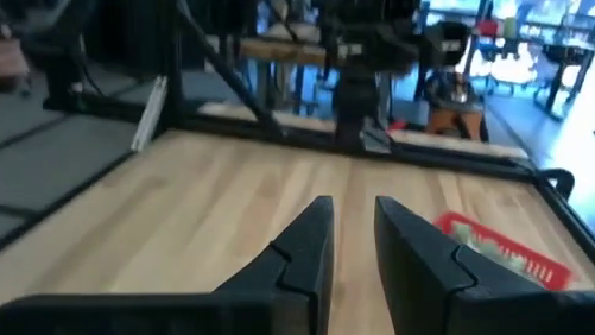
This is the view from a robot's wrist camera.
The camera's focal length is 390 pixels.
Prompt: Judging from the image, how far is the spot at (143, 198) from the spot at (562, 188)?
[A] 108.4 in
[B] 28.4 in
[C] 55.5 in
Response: B

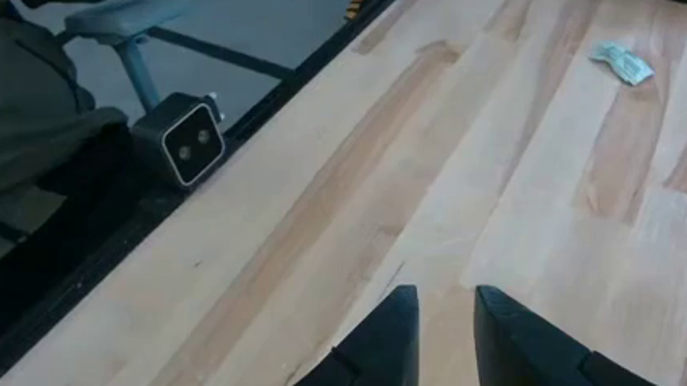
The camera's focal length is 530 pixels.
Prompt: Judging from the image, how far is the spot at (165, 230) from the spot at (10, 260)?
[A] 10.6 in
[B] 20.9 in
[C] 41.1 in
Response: A

